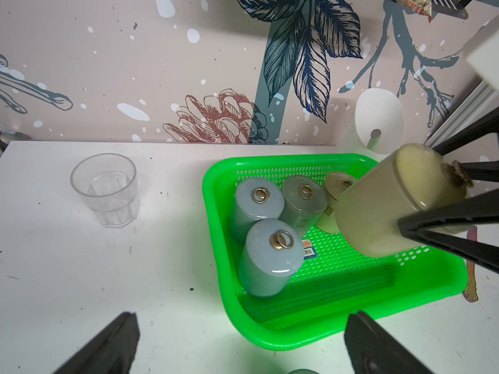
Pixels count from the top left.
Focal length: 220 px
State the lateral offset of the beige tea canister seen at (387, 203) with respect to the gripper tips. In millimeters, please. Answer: About 118 millimeters right.
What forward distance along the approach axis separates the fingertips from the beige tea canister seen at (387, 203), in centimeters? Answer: It's 9.7 centimeters.
